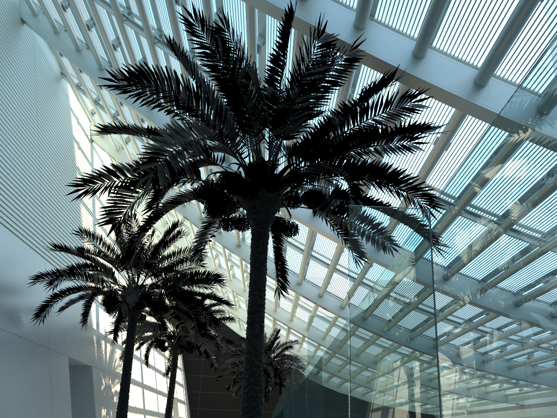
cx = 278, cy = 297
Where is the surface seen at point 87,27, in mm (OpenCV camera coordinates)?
(-5034, -7120, 12521)

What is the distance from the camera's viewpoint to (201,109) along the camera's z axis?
5.87 m

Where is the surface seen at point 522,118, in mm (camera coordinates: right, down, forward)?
(968, -710, 1882)

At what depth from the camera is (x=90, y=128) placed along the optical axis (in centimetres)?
2025

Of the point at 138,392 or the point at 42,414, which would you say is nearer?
the point at 42,414

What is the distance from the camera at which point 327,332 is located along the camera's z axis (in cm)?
563

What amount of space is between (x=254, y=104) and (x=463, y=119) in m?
3.50

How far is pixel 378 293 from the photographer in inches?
110

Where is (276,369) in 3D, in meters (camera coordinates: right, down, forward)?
(-0.10, 3.74, 24.66)

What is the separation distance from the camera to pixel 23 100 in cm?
1339

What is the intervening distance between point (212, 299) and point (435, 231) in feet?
31.8

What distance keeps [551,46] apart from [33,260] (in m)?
12.9

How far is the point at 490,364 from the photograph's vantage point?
2.05 m

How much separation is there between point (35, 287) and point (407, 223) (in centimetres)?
1159

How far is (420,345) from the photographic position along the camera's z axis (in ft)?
8.91

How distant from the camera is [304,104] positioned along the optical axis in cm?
581

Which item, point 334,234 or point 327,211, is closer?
point 327,211

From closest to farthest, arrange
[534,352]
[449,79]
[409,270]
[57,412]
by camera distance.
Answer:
[534,352] < [409,270] < [449,79] < [57,412]

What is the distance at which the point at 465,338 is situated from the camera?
233 centimetres

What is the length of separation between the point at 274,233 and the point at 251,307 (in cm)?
219

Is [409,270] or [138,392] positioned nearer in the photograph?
[409,270]

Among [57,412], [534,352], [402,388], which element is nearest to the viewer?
[534,352]

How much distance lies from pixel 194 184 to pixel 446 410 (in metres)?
15.3
